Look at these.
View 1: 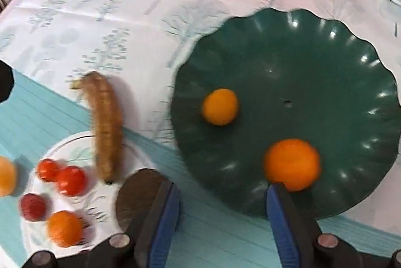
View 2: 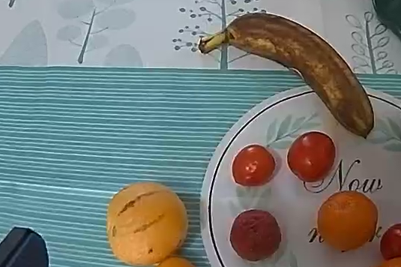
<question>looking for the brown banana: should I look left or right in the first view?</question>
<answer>Left.</answer>
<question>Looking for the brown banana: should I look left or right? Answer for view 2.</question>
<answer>Right.</answer>
